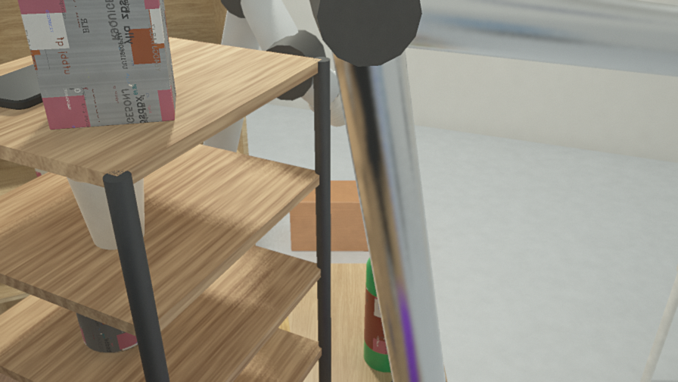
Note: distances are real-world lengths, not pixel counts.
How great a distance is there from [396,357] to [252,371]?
0.674 feet

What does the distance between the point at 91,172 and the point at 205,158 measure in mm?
322

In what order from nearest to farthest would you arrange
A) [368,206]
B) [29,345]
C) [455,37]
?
[455,37]
[368,206]
[29,345]

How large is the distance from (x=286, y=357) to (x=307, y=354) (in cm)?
2.9

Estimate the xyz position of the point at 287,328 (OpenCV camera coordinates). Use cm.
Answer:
(-9.3, 24.5, 106.2)

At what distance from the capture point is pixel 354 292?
1.153 meters

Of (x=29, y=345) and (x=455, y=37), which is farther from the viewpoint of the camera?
(x=29, y=345)

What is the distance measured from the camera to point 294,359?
2.615 feet

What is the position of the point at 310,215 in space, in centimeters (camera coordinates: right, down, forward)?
(-11.6, 10.1, 243.9)

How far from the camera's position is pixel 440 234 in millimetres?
2646

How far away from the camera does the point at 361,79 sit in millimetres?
514

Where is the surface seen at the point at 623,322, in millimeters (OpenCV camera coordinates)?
(1024, 473, 2144)

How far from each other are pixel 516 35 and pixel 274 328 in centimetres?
39.6

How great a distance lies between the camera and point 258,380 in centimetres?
76.4

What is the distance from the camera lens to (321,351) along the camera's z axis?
0.817m

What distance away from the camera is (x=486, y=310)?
7.215 feet

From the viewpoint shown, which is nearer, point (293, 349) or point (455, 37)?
point (455, 37)

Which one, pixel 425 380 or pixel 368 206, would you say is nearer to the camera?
pixel 368 206

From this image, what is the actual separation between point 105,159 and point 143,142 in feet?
0.114

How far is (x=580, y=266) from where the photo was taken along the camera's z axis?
96.09 inches

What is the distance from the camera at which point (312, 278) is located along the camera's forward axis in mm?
734

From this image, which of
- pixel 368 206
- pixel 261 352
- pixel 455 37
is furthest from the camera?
pixel 261 352

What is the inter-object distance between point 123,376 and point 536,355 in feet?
5.574
